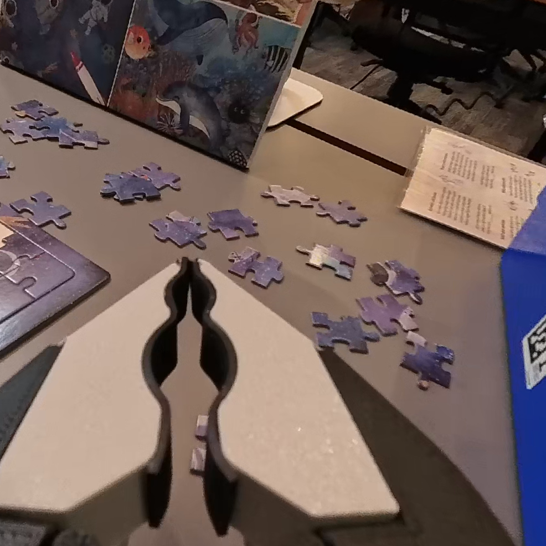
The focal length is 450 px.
At what distance from the camera does the point at (x=221, y=281) appear, in centimeters? 11.8
In the actual world, the point at (x=230, y=135) is how far from the point at (x=359, y=313), in centimeters? 19.3
Depth of the point at (x=421, y=339) from the viewer, in centimeters? 28.9
Let me know the depth of the point at (x=7, y=87). In centimeters, please. 40.1
closest to cam between the point at (x=175, y=479) and the point at (x=137, y=396)? point at (x=137, y=396)
Does the point at (x=230, y=135) or the point at (x=359, y=313) sit farther from the camera? point at (x=230, y=135)
How far apart, point to point, are the point at (x=175, y=479) and the point at (x=137, y=396), in centimeters? 12.1
